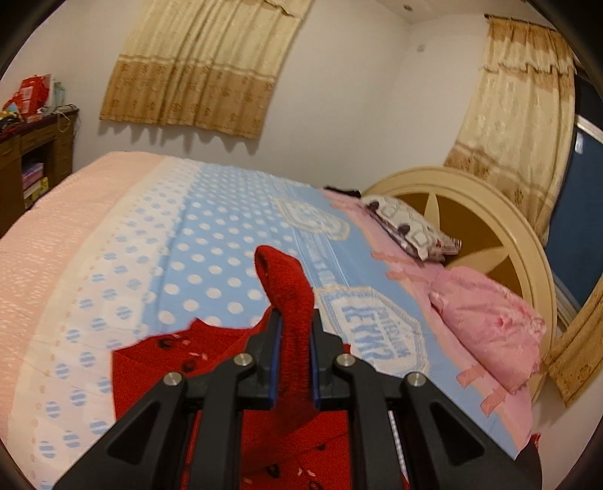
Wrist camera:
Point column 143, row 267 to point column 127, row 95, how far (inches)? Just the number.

71.8

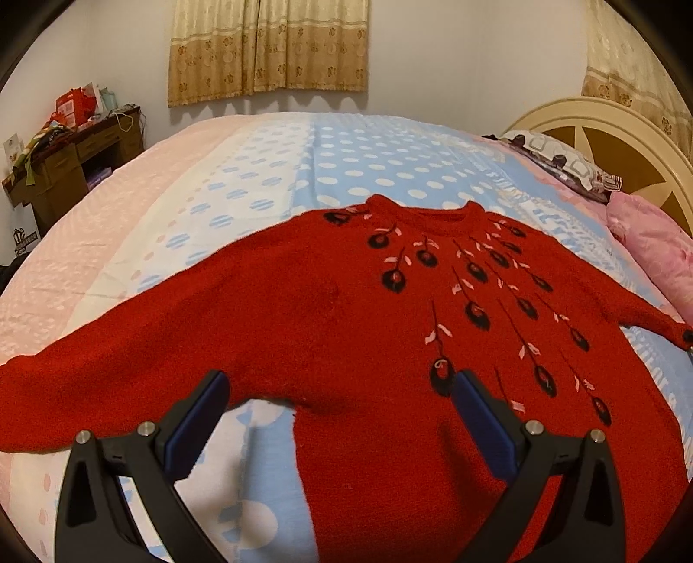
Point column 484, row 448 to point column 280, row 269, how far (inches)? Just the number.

7.5

